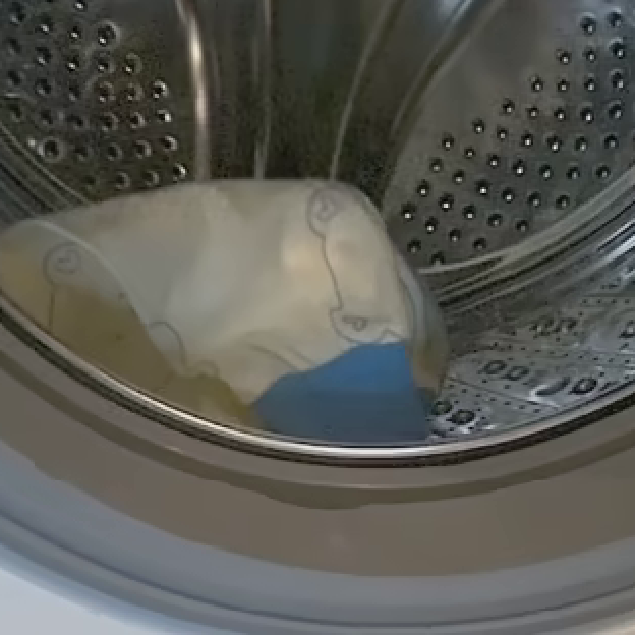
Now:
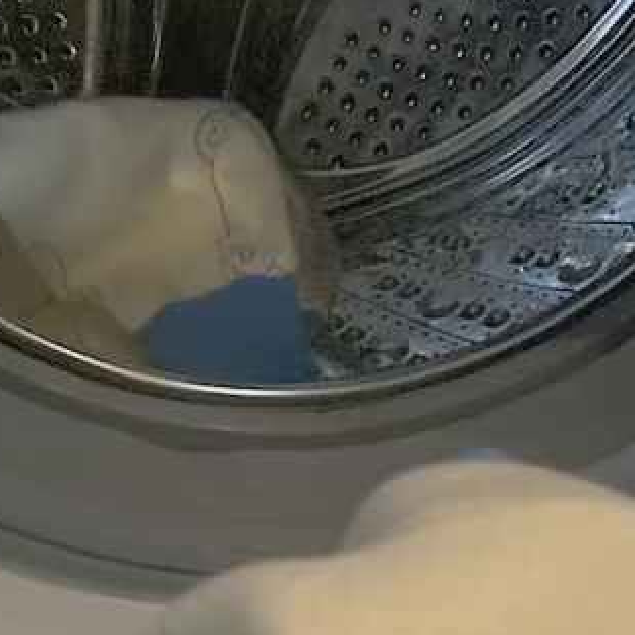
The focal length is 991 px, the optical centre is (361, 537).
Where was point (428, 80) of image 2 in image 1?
[525, 174]
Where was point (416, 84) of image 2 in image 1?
[512, 179]
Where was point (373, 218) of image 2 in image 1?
[476, 310]
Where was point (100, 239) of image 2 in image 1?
[218, 314]
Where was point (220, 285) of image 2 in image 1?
[335, 355]
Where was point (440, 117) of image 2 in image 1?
[538, 209]
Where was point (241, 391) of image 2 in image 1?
[363, 452]
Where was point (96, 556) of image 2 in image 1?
[226, 610]
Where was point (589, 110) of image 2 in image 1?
out of view
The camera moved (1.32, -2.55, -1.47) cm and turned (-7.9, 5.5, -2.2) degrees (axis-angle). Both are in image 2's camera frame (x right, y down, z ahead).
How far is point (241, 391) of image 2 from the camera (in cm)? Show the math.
Match in image 1: (363, 452)
Lens distortion: small
With the camera's turn undone = (363, 452) rotated by (7.9, -5.5, 2.2) degrees = (273, 309)
Disparity in y = 309 - 391 = -82 px
Pixels from centre = 309 - 537 = -228 px
Depth = (focal length * move down - pixels from centre * move ahead) / disparity = (991 * (-2.55) - (-228) * (-1.47)) / (-82) = (-2527.05 - 335.16) / (-82) = -2862.21 / (-82) = 34.9 cm
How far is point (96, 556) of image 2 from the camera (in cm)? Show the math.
Match in image 1: (226, 610)
Lens distortion: small
With the camera's turn undone = (226, 610) rotated by (7.9, -5.5, 2.2) degrees = (127, 466)
Disparity in y = 466 - 556 = -90 px
Pixels from centre = 466 - 537 = -71 px
Depth = (focal length * move down - pixels from centre * move ahead) / disparity = (991 * (-2.55) - (-71) * (-1.47)) / (-90) = (-2527.05 - 104.37) / (-90) = -2631.42 / (-90) = 29.2 cm
